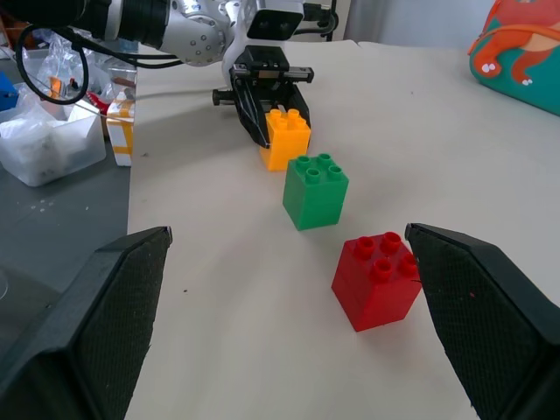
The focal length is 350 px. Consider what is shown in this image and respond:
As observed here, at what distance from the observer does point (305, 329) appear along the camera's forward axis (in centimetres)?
17.8

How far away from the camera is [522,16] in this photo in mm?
484

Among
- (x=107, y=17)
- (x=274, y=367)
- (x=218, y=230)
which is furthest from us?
(x=107, y=17)

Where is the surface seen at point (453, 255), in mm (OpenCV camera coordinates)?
(41, 11, 80)

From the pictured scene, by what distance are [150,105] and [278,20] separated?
16.1cm

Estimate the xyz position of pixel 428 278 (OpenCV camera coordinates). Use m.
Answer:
(0.041, 0.019, 0.093)

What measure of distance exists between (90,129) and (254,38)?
124.7 cm

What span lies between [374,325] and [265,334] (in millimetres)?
57

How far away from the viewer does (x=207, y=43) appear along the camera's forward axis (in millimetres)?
345

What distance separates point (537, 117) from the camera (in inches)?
17.61

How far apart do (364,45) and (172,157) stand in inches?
19.94

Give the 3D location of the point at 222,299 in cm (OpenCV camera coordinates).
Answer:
(-2.9, 5.0, 18.8)

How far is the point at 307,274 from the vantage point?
0.682 ft

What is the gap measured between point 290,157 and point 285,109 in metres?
0.078

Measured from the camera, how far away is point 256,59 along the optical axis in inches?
12.10

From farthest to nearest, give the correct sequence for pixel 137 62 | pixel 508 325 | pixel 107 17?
pixel 137 62 > pixel 107 17 > pixel 508 325

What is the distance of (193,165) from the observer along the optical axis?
0.942 ft

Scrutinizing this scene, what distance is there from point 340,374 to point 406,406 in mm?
31

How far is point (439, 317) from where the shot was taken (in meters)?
0.086

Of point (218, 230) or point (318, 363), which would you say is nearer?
point (318, 363)

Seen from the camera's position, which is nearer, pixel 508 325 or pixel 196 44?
pixel 508 325

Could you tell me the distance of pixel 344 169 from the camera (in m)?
0.303

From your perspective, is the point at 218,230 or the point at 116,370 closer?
the point at 116,370
